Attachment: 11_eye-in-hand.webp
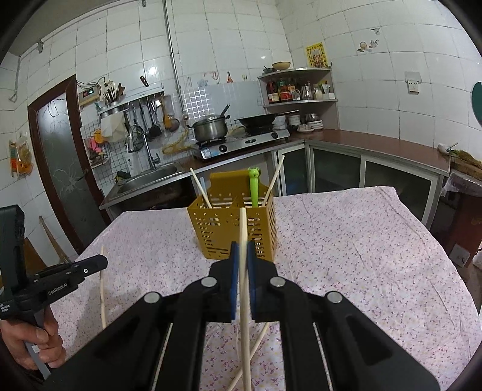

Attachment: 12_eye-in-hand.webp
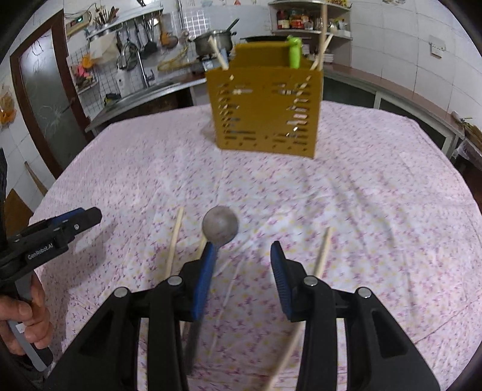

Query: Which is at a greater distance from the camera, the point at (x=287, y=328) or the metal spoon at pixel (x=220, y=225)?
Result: The metal spoon at pixel (x=220, y=225)
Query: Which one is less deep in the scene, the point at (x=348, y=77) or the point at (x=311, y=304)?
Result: The point at (x=311, y=304)
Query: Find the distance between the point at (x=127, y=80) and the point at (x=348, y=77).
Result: 1544 mm
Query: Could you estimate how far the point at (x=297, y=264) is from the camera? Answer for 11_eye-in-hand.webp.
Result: 327 mm
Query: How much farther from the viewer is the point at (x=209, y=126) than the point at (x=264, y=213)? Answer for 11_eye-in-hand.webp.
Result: 909 mm
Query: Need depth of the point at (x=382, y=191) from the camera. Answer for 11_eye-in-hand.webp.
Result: 470 mm
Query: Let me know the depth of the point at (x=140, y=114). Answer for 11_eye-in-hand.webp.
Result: 1227 mm
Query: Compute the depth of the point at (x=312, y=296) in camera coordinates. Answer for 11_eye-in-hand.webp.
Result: 71 mm
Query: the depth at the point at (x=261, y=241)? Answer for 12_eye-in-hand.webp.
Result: 174 mm
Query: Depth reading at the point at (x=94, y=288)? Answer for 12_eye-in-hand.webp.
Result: 141 mm
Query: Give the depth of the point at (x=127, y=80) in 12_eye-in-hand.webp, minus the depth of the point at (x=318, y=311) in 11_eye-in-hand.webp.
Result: 908 mm
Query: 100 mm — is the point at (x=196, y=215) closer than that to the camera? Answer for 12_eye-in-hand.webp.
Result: Nope
